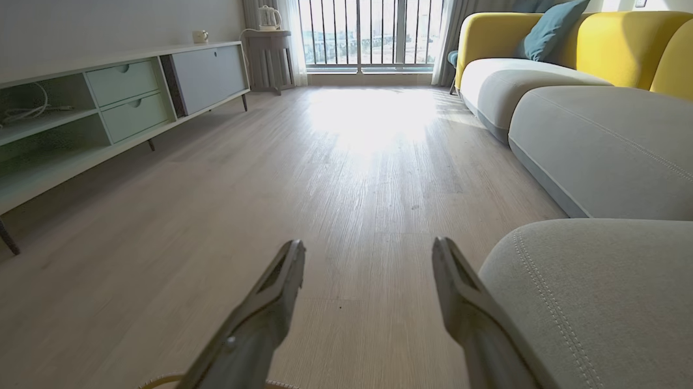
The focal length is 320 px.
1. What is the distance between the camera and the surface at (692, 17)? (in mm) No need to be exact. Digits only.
1196
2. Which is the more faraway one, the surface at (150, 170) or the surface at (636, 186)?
surface at (150, 170)
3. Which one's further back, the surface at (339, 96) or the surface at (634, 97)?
surface at (339, 96)
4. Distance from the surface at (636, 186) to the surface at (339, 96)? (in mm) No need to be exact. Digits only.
2555
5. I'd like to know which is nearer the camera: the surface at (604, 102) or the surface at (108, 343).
surface at (108, 343)
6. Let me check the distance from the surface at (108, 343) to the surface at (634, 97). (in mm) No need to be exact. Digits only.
1676
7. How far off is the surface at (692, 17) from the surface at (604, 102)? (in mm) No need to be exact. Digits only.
763
